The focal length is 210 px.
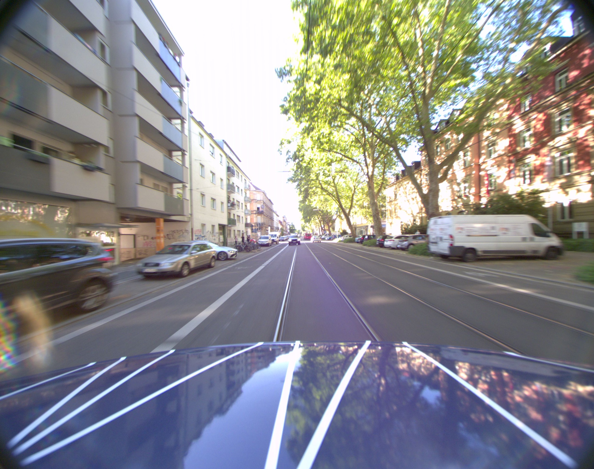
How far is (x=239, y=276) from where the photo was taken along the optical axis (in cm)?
914

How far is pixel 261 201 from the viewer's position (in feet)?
206

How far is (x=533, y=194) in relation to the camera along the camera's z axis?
615 inches

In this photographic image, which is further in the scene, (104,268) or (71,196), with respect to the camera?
(71,196)

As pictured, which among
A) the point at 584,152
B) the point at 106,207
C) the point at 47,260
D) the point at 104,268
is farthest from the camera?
the point at 584,152

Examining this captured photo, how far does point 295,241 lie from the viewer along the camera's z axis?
34.3 m

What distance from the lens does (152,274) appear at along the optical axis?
777 centimetres

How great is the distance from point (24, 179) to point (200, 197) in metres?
15.9

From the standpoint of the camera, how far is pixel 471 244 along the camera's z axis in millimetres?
10513

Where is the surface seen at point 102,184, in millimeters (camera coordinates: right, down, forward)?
(-9580, -2562, 10202)

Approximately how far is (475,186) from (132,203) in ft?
108

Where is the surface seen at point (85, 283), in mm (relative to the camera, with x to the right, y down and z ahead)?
(-4722, 1035, 4637)

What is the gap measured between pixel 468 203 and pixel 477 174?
3.29 metres

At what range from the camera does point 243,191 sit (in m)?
41.6

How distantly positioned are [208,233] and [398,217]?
37.6 meters

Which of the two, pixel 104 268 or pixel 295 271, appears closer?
pixel 104 268

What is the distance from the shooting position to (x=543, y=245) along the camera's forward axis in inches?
414

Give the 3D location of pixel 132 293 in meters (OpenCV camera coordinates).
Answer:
(-5.40, 1.86, 6.79)

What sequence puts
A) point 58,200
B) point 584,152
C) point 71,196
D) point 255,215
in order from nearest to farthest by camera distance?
point 71,196, point 58,200, point 584,152, point 255,215

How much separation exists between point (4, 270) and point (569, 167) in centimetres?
3259

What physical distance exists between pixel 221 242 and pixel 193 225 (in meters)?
9.25

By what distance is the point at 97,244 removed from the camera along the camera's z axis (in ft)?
37.3

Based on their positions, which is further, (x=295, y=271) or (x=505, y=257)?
(x=505, y=257)
